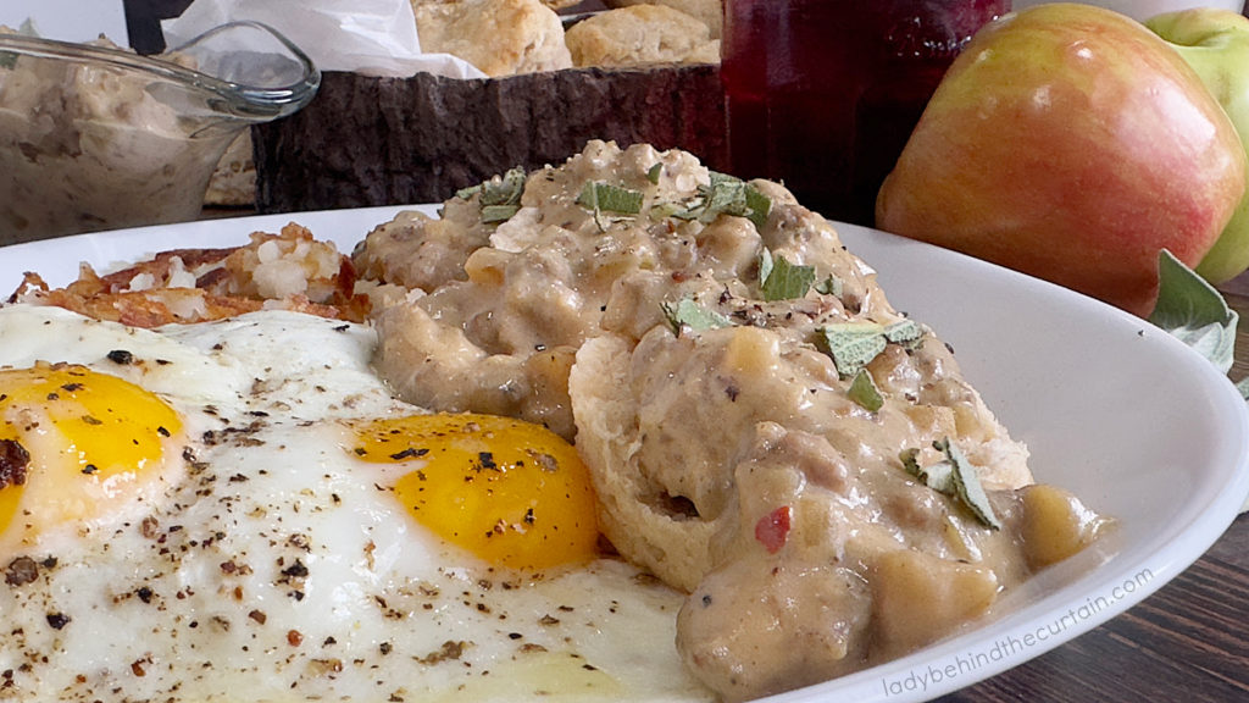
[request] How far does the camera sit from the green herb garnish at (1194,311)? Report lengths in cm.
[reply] Approximately 38.3 cm.
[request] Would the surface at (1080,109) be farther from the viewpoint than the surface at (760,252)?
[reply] yes
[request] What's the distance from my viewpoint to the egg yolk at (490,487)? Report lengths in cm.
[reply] That's 29.4 cm.
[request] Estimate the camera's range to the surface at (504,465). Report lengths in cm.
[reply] Maybe 29.7 cm.
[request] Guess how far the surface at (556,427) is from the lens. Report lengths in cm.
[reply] I'd estimate 31.6 cm.
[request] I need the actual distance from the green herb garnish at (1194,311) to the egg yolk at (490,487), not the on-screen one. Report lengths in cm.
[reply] roughly 17.4 cm
